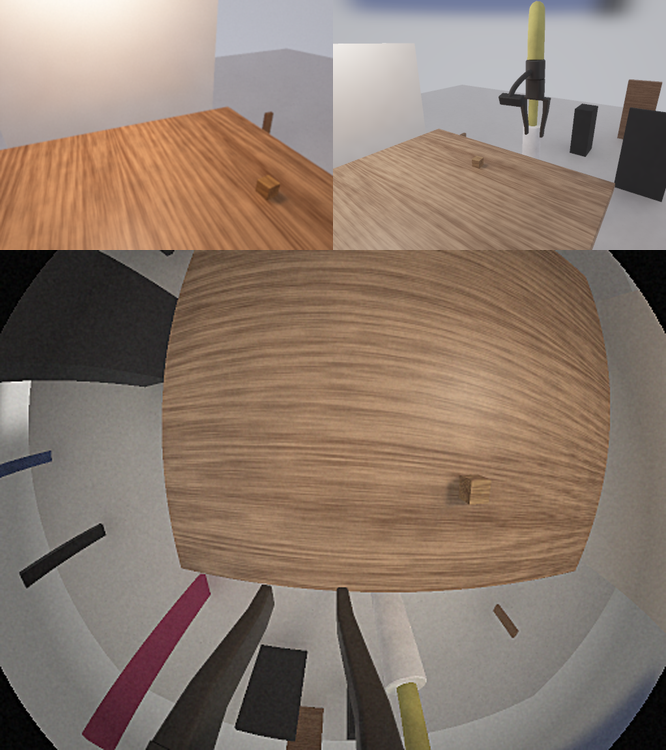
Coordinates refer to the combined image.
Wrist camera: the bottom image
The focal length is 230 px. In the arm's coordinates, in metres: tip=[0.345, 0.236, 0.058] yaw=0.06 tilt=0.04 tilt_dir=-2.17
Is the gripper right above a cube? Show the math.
Cube: pixel (473, 488)
Spot straight below the gripper: (321, 517)
Gap right in the image: about 0.173 m
Gap up in the image: about 0.044 m
Image right, in the arm's axes = (cos(yaw), sin(yaw)) = (cos(0.06), sin(0.06)) = (0.998, 0.060)
Image up, in the arm's axes = (-sin(yaw), cos(yaw)) = (-0.060, 0.998)
Move = gap right * image right + gap up * image up = 0.173 * (0.998, 0.060) + 0.044 * (-0.060, 0.998) = (0.170, 0.054) m
Target = tip + move = (0.345, 0.236) + (0.170, 0.054) = (0.515, 0.290) m
Distance to move = sqrt(0.170^2 + 0.054^2) = 0.178 m
Lined up (within 0.02 m)? 0.178 >= 0.02, so no
